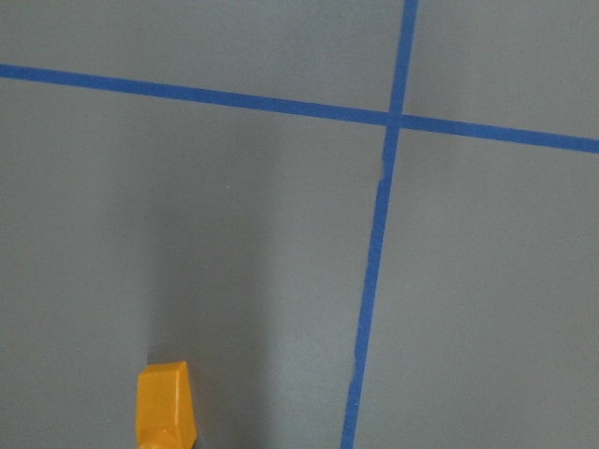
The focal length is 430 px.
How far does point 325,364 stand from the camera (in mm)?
336

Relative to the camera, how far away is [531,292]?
329 mm

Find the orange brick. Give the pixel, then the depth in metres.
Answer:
(165, 404), 0.311 metres

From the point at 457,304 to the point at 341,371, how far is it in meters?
0.103

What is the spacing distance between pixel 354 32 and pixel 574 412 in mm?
336

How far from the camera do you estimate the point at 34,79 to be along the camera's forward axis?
1.072 ft

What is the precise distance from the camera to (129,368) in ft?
1.117

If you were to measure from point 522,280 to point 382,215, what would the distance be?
11.8 centimetres

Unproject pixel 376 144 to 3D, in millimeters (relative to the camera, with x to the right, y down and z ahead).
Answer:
(57, -59, 325)

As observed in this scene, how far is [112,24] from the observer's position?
32.3cm

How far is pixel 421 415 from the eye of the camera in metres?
0.337

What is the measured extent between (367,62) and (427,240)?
14.1 cm

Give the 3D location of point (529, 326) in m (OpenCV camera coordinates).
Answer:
(0.175, 0.080, 0.331)

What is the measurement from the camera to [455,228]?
32.7cm

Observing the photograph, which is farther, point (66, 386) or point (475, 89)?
point (66, 386)

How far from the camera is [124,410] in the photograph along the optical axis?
343 mm
